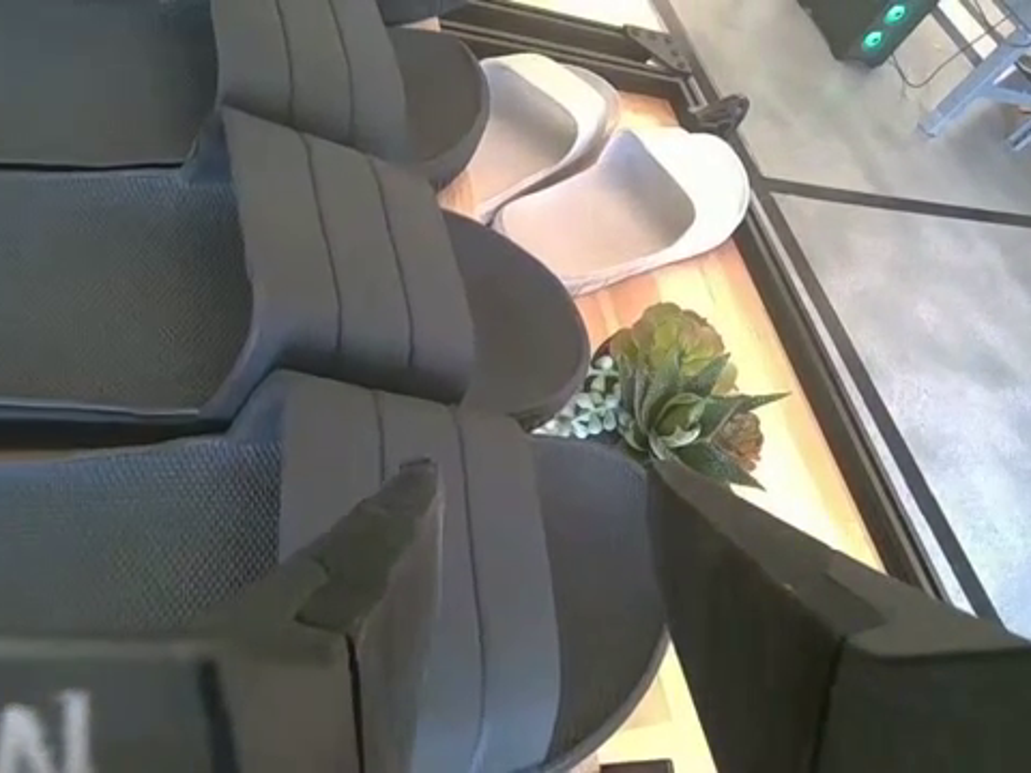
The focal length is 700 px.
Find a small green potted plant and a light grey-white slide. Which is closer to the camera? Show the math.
Small green potted plant: at (660, 404), depth ≈ 35.2 cm
Light grey-white slide: at (645, 211), depth ≈ 52.9 cm
Comparison: 35.2 < 52.9
Closer to the camera: small green potted plant
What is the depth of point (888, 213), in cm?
258.8
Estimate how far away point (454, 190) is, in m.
0.476
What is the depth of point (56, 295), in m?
0.186
